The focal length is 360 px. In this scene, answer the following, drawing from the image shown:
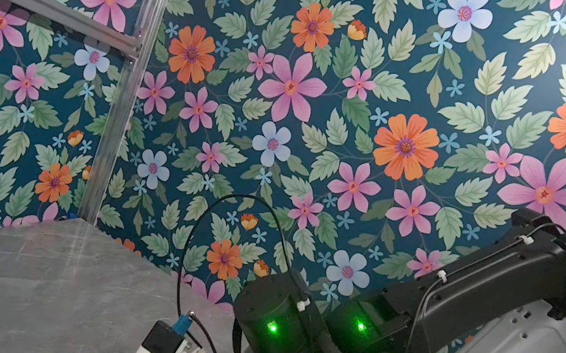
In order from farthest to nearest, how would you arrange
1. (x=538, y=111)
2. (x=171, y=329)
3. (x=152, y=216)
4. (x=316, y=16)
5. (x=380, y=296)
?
(x=152, y=216), (x=316, y=16), (x=538, y=111), (x=380, y=296), (x=171, y=329)

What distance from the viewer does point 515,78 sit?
0.646 metres

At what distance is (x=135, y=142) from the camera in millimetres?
877

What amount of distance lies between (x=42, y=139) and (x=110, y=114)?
0.168 meters

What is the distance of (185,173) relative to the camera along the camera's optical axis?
2.764ft

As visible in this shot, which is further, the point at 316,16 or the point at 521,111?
the point at 316,16

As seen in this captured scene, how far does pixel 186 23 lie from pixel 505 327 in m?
0.800

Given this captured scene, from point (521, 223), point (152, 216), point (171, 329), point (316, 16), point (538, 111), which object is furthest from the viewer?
point (152, 216)

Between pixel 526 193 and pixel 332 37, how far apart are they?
0.453 meters

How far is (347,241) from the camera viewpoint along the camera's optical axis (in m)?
0.743

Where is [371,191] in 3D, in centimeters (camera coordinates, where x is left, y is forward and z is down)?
(-17.5, 72.6, 3.1)

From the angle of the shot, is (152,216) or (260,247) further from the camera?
(152,216)

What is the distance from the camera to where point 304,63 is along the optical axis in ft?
2.488

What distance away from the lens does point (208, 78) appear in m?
0.820

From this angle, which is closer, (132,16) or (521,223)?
(521,223)

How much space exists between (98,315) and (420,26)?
738 mm

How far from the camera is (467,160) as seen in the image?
67.3 centimetres

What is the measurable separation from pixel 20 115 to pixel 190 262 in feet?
1.419

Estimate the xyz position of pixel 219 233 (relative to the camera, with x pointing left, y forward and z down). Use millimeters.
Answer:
(147, 821, 123)

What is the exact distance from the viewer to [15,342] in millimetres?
460

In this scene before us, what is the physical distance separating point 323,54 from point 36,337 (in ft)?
2.166

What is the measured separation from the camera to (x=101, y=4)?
0.734 meters

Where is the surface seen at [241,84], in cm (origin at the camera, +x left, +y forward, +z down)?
(9.3, 79.9, -18.5)
